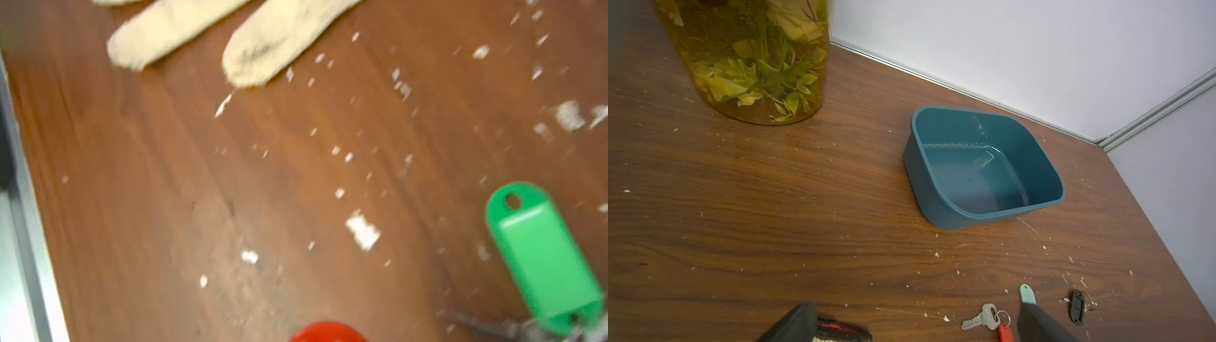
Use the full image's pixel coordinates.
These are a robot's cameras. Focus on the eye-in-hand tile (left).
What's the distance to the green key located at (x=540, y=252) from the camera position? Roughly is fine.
16 cm
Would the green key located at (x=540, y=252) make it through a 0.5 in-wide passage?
No
